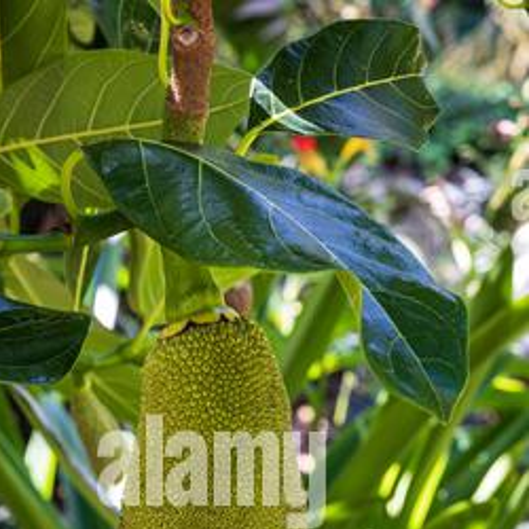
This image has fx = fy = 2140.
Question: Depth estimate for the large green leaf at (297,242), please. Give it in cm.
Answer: approx. 100.5 centimetres

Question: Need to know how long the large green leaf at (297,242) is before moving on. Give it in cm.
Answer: approx. 20.0 centimetres

